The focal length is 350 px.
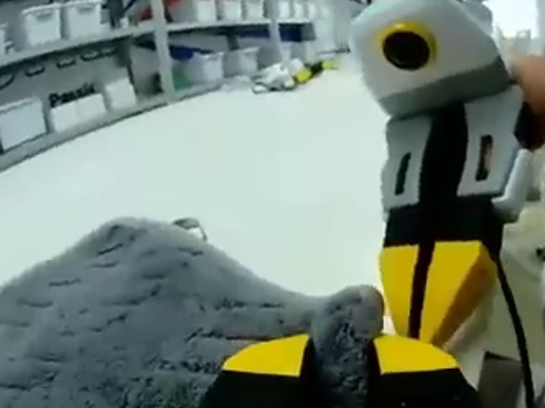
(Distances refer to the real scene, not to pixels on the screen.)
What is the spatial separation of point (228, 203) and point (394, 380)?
0.924 ft

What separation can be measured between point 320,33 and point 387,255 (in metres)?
5.321

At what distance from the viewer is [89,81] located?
2.708 meters

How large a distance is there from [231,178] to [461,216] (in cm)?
30.5

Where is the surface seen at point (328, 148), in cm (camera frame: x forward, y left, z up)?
(45.4, -7.3, 7.3)

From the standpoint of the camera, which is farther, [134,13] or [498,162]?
[134,13]

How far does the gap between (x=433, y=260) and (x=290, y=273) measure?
10.6 centimetres

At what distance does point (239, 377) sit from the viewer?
0.088 m

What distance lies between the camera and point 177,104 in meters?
1.336

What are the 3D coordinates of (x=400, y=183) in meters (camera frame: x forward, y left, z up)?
(0.178, -0.069, 0.011)

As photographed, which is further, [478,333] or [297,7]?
[297,7]

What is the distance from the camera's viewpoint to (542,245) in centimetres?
125.3

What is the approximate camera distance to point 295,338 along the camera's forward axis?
11.2 centimetres

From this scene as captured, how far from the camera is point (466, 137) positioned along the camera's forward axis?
0.520 feet

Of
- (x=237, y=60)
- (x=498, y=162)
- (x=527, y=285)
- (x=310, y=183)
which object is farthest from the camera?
(x=237, y=60)

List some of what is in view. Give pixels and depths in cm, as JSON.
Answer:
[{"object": "white table", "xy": [249, 160], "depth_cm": 46.8}, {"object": "folded grey towel", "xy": [101, 341], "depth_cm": 12.4}]

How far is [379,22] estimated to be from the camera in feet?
0.458

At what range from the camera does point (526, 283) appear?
3.611 feet
